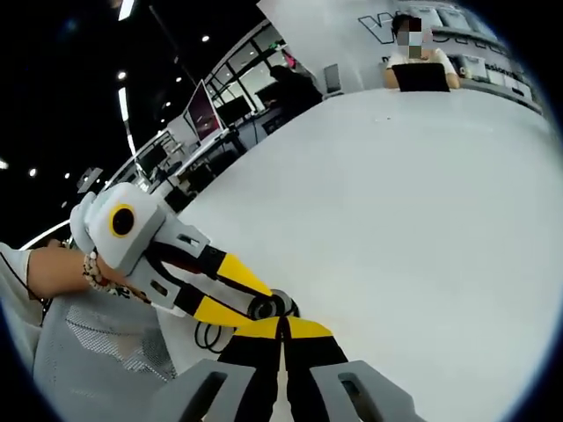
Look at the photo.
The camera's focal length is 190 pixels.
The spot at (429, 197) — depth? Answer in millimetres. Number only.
150
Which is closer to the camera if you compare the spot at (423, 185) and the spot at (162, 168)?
spot at (423, 185)
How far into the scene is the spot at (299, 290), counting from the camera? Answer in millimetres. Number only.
157
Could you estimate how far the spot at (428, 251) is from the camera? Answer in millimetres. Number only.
118
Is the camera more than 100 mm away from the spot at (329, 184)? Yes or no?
Yes
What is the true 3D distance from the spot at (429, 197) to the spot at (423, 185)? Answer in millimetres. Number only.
21
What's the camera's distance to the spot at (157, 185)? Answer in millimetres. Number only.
3264
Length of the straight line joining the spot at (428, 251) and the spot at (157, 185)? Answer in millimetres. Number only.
4297
